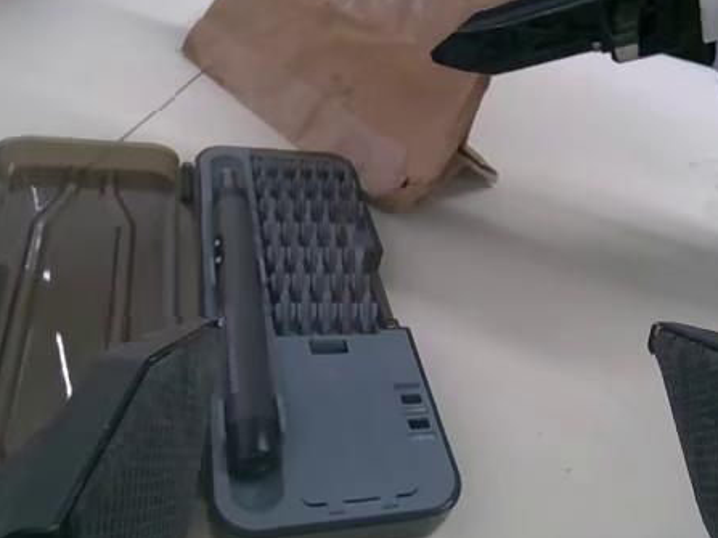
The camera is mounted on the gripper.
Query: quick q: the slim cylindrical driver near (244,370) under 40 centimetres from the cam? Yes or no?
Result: yes
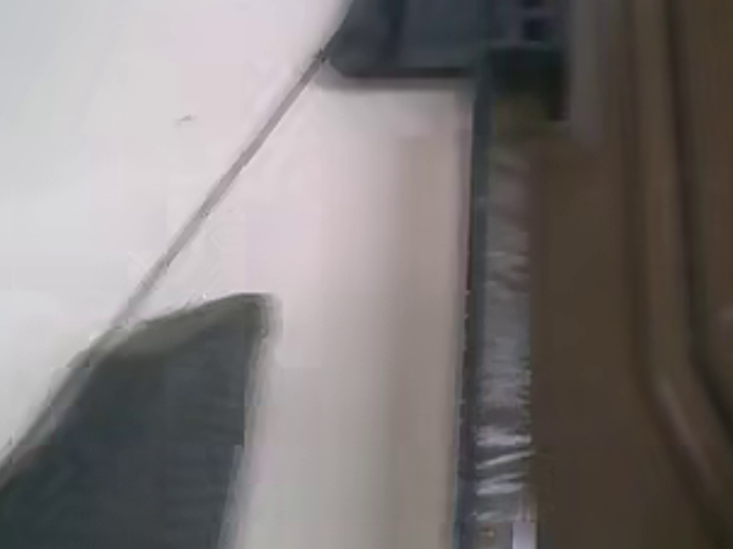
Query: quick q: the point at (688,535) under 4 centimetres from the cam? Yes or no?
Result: no
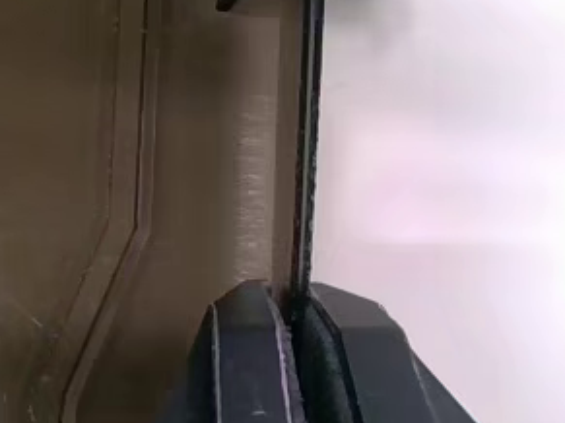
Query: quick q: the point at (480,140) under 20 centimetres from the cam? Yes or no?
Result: yes
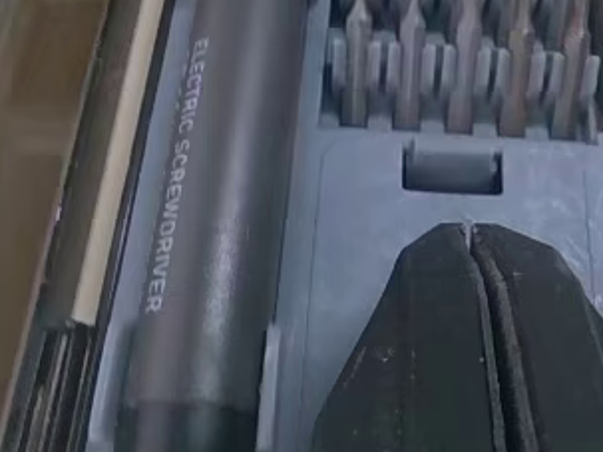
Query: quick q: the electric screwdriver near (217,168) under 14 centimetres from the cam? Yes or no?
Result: yes
